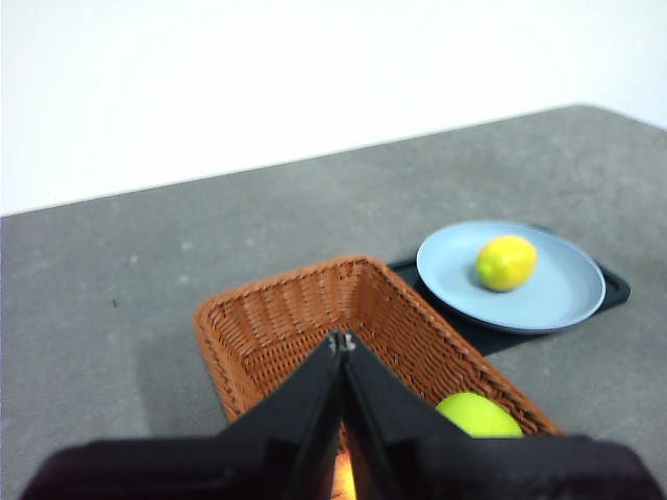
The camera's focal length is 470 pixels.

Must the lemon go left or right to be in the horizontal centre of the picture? Left.
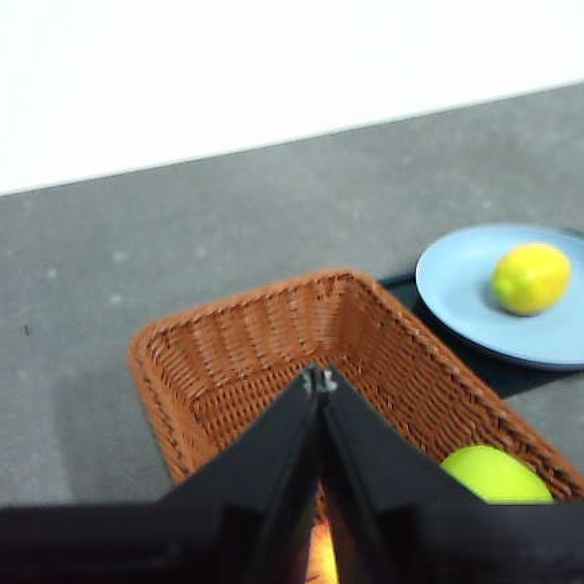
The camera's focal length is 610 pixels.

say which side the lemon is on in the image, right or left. Right.
